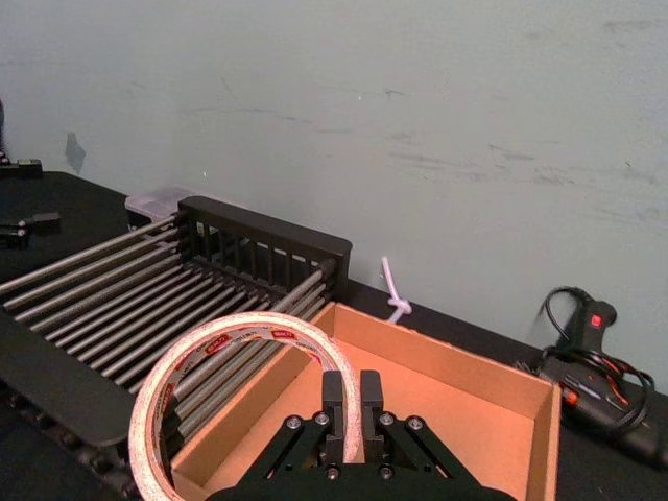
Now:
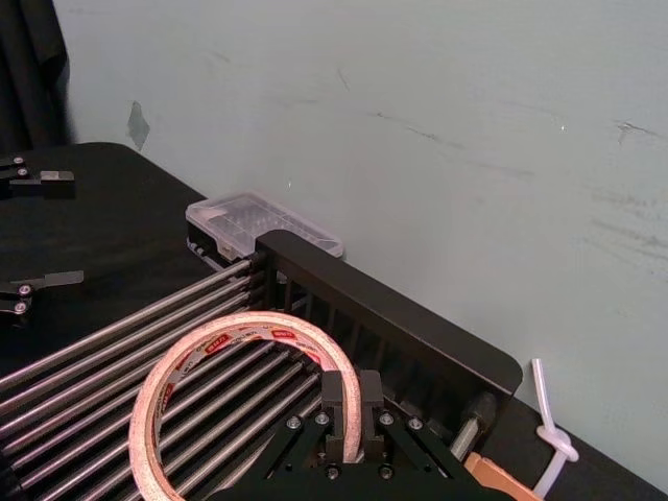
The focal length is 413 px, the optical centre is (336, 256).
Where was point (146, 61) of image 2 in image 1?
[77, 96]
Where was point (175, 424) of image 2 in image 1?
[133, 323]
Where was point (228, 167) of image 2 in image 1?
[156, 171]
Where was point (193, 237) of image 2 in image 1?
[133, 222]
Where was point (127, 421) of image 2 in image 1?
[98, 322]
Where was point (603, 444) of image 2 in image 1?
[434, 305]
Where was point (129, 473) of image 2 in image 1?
[104, 345]
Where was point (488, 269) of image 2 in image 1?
[343, 202]
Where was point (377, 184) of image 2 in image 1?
[264, 159]
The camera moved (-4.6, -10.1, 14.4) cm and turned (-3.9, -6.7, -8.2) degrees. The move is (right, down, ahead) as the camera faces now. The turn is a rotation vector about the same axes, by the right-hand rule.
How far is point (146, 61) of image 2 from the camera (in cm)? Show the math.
Same point in image 1: (77, 96)
Lens distortion: small
Corrected for the turn = (77, 96) rotated by (3.9, 6.7, 8.2) degrees = (159, 42)
Disparity in y = 42 − 61 = -19 px
Pixels from centre = 42 − 256 = -214 px
Depth = (focal length × move down − pixels from centre × move ahead) ÷ disparity = (413 × (-10.1) − (-214) × 14.4) ÷ (-19) = (-4171.3 − (-3081.6)) ÷ (-19) = -1089.7 ÷ (-19) = 57.4 cm
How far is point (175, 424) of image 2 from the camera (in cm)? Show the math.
Same point in image 1: (133, 323)
Lens distortion: small
Corrected for the turn = (133, 323) rotated by (3.9, 6.7, 8.2) degrees = (186, 267)
Disparity in y = 267 − 424 = -157 px
Pixels from centre = 267 − 256 = 11 px
Depth = (focal length × move down − pixels from centre × move ahead) ÷ disparity = (413 × (-10.1) − 11 × 14.4) ÷ (-157) = (-4171.3 − 158.4) ÷ (-157) = -4329.7 ÷ (-157) = 27.6 cm
